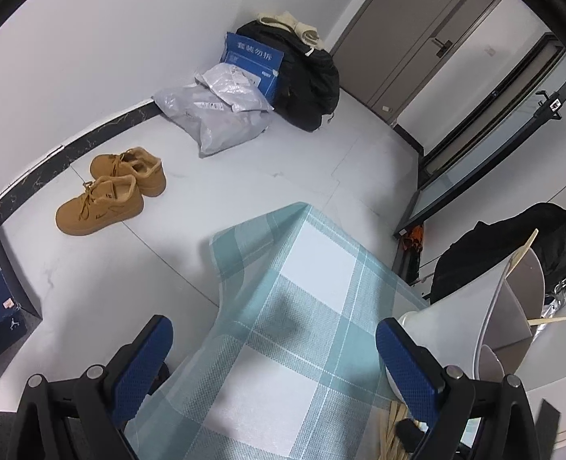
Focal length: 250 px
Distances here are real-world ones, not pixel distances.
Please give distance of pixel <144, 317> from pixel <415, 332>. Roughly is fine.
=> About 57 cm
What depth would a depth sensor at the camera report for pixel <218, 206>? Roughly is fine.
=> About 77 cm
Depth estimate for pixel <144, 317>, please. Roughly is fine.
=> About 50 cm
